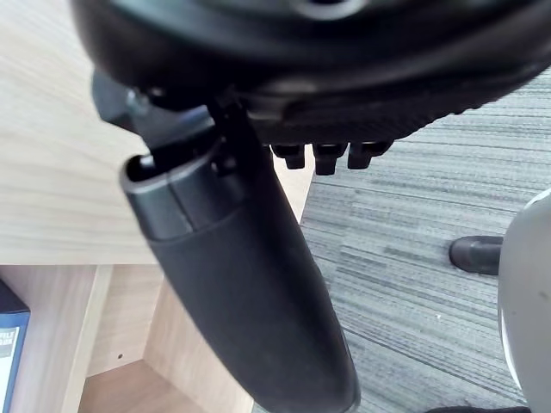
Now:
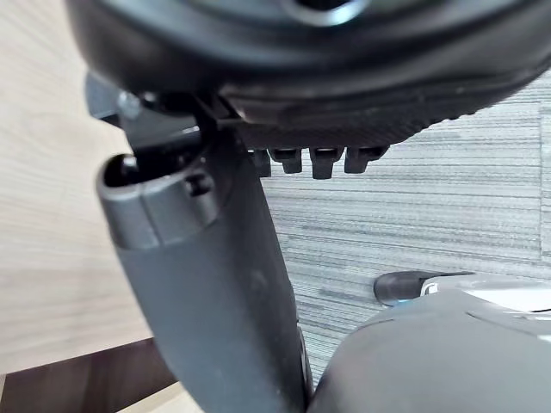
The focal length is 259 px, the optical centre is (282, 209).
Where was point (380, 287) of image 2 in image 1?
[458, 251]
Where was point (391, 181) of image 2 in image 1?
[487, 134]
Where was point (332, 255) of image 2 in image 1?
[404, 212]
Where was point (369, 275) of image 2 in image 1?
[445, 237]
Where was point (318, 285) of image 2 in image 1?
[383, 242]
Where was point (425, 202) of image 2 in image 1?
[528, 160]
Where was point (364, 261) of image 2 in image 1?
[441, 221]
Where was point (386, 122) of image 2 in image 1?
on the gripper
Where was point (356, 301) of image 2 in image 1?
[426, 263]
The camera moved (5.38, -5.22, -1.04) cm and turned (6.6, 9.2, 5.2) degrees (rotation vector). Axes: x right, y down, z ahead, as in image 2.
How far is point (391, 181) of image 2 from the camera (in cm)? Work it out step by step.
Match in image 1: (487, 134)
Lens distortion: small
Without the rotation = (487, 134) rotated by (-6.6, -9.2, -5.2) degrees = (417, 157)
Shift in x = 417 - 391 = 26 px
Pixels from centre = 417 - 282 = 135 px
Depth = (focal length × move right - pixels from centre × move ahead) / shift = (259 × 5.38 - 135 × (-1.04)) / 26 = (1393.42 - (-140.4)) / 26 = 1533.82 / 26 = 59.0 cm
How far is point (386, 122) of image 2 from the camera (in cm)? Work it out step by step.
Match in image 1: it moves with the camera, so can't triangulate
Estimated depth ≈ 6.1 cm
